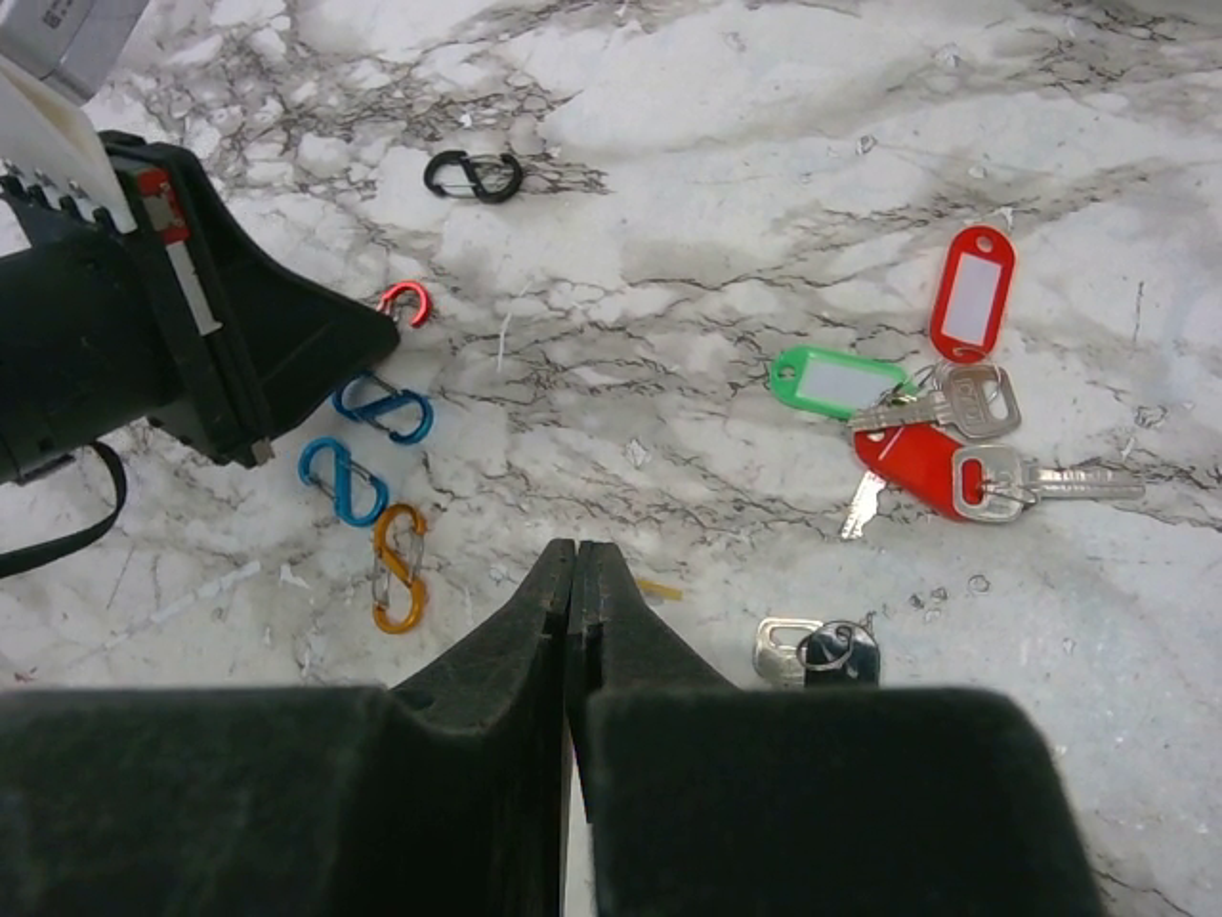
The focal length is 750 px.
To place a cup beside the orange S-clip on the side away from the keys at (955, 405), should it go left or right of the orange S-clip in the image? left
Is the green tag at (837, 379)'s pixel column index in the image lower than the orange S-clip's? no
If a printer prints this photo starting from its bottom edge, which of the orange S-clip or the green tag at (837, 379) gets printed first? the orange S-clip
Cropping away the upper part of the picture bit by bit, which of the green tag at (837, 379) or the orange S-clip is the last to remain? the orange S-clip
